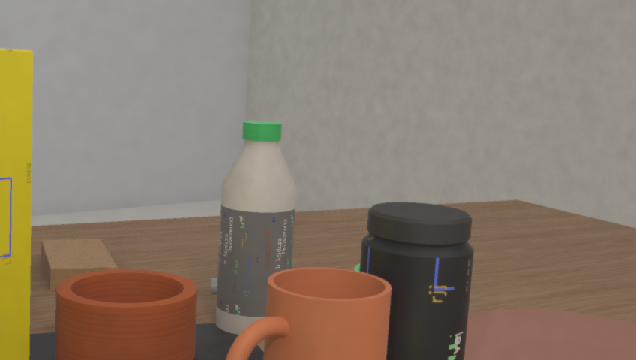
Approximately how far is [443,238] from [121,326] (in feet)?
0.71

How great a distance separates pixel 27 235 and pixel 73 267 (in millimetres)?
258

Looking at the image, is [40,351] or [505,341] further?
[505,341]

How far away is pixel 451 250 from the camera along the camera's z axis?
474mm

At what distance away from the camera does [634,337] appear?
2.184 feet

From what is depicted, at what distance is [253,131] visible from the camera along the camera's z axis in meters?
0.64

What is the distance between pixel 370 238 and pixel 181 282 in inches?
6.91

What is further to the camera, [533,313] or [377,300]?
[533,313]

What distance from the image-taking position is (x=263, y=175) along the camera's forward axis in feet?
2.08

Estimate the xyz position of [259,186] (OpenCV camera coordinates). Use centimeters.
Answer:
(-4.4, 0.5, 63.1)

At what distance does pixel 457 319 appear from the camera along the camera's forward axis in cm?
48.1

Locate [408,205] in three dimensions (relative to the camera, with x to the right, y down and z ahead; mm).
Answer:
(54, 15, 514)

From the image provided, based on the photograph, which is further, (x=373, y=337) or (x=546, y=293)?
(x=546, y=293)

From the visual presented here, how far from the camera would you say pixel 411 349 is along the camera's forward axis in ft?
1.56

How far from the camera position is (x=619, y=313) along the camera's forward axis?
769 mm

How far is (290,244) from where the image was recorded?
65.5 centimetres
